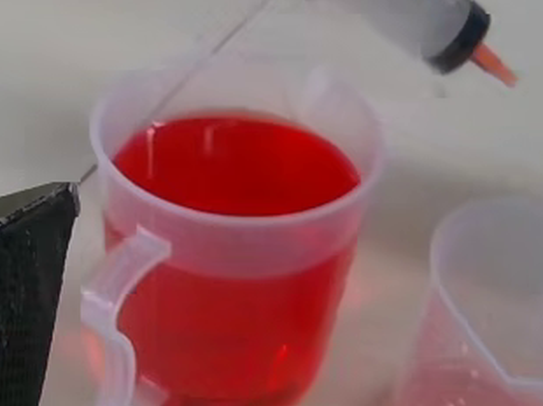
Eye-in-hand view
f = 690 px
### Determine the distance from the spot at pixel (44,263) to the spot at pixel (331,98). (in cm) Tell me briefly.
Between the spot at pixel (44,263) and the spot at pixel (331,98), the distance is 15 centimetres.

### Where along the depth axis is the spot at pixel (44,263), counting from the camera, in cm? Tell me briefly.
The depth of the spot at pixel (44,263) is 9 centimetres.

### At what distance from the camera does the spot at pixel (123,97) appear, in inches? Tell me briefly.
Along the camera's viewing axis, the spot at pixel (123,97) is 9 inches out.

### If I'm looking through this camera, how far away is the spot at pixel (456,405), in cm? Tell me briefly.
The spot at pixel (456,405) lies at roughly 20 centimetres from the camera.

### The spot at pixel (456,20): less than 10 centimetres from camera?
Nope.

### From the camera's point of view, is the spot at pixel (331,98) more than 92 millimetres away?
Yep.

